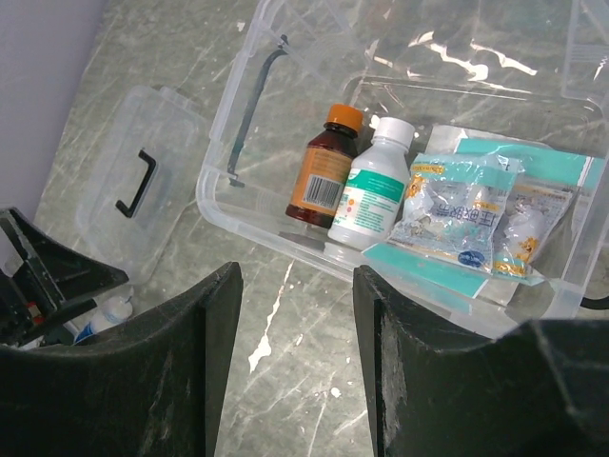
### From the image, estimate how long the white bottle at (379, 176) really is.
around 0.099 m

### Guess how far the packet at (458, 194) is from the lens.
around 0.241 m

### Give your best guess for how wide the white bottle at (379, 176) is.
around 0.041 m

### What's the grasp width for the packet at (458, 194)?
around 0.063 m

### What's the camera depth reading for the orange cap?
around 0.297 m

### Based on this photo, what's the distance between the orange cap at (343, 114) and the packet at (458, 194)?
around 0.112 m

